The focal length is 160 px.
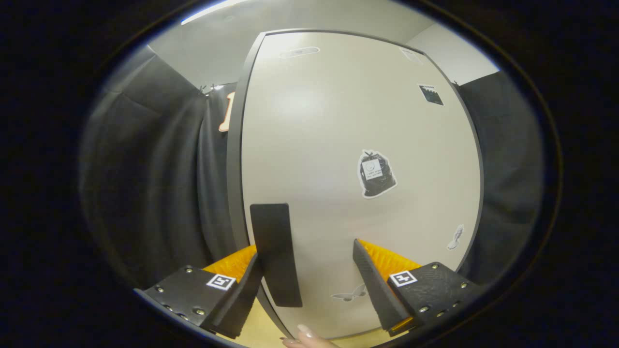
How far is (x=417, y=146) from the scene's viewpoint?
14.0 centimetres

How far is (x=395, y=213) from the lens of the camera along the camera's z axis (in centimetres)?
13.8

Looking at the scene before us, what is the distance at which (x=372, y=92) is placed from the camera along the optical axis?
5.61 inches

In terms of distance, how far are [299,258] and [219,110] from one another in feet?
3.007

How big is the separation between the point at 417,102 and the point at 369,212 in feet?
0.540

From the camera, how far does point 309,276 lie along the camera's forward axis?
0.137 meters

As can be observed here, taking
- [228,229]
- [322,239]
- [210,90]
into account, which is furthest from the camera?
[210,90]

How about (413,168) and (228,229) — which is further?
(228,229)

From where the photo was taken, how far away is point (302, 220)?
0.452 ft

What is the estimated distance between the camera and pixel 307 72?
0.144 meters

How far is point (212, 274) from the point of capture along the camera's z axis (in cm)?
6.6

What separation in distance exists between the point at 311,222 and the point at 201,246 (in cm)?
78.5

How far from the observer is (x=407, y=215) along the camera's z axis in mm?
137

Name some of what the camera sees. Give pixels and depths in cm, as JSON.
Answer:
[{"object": "closed cabinet door", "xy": [358, 183], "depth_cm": 13.9}]

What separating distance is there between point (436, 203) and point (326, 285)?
16.1cm

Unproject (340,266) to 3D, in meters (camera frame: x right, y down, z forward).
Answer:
(0.027, 0.100, 0.137)

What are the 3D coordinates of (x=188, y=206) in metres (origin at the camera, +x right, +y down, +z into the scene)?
(-0.602, 0.143, 0.581)

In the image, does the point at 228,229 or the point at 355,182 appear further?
the point at 228,229
